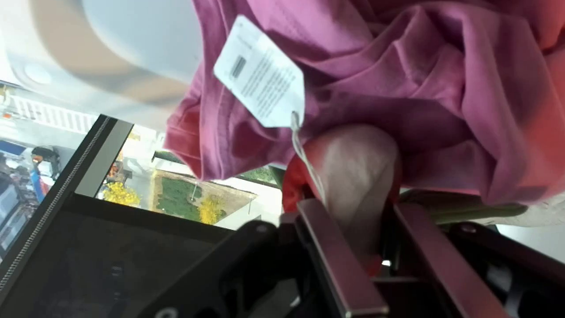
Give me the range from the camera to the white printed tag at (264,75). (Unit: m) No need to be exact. Looks like 0.14 meters.
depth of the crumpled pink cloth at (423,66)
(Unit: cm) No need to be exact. The crumpled pink cloth at (423,66) sits about 13 centimeters away.
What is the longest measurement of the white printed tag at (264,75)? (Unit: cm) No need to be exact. My estimate is 5 centimeters.
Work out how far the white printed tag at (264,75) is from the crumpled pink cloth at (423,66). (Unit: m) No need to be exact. Approximately 0.07 meters.
